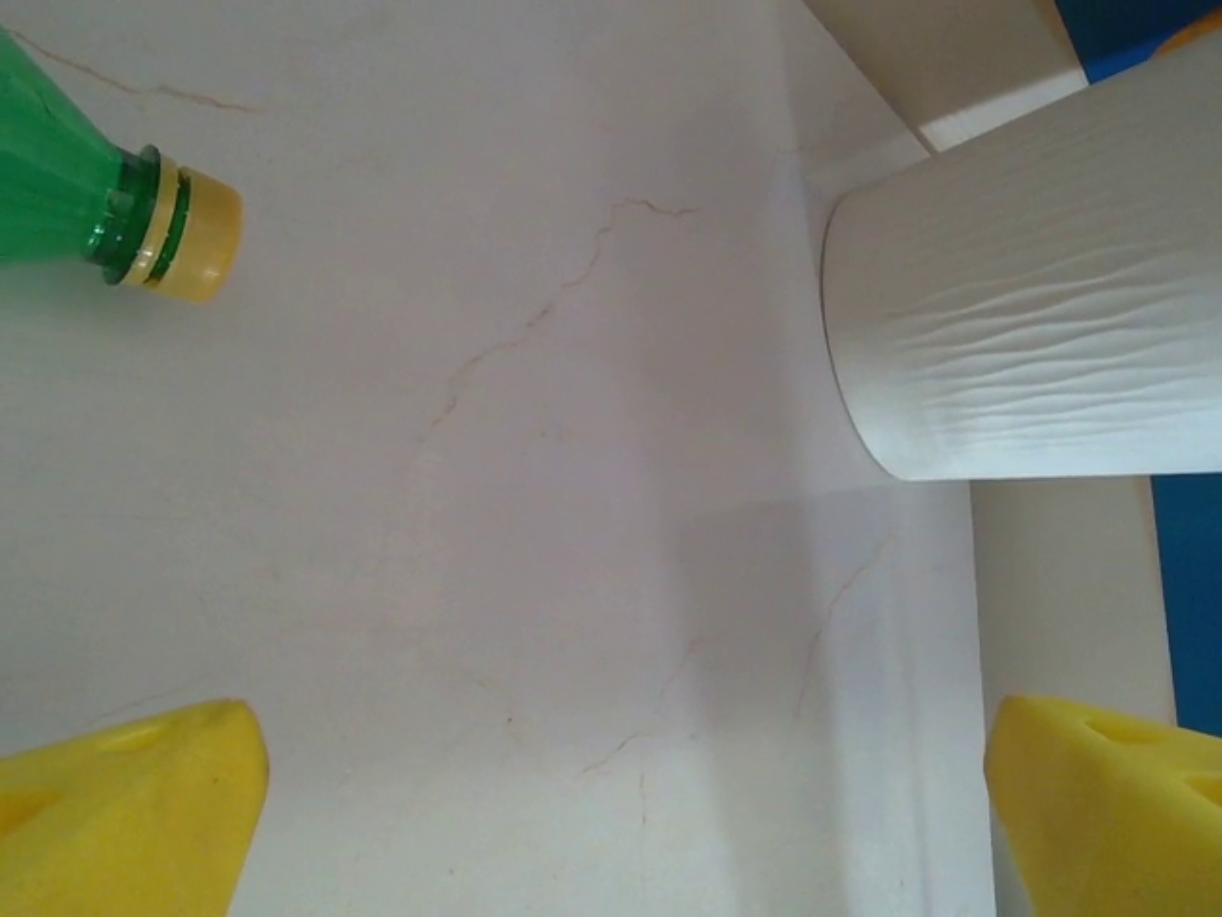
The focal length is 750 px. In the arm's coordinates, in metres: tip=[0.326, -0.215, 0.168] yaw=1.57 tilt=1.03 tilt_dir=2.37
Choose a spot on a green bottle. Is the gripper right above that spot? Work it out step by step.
Green bottle: at (67, 201)
Where the gripper would land: (179, 680)
Error right in the picture ≈ -0.046 m
Error up in the picture ≈ 0.096 m
Picture right, in the arm's axes = (cos(yaw), sin(yaw)) = (cos(1.57), sin(1.57)) = (0.001, 1.000)
Picture up, in the arm's axes = (-sin(yaw), cos(yaw)) = (-1.000, 0.001)
Move = error right × picture right + error up × picture up = -0.046 × (0.001, 1.000) + 0.096 × (-1.000, 0.001) = (-0.096, -0.046) m
Goal = tip + move = (0.326, -0.215) + (-0.096, -0.046) = (0.230, -0.261) m
Length of the move = √((-0.096)² + (-0.046)²) = 0.106 m
Lined up (within 0.02 m)? 0.106 ≥ 0.02, so no
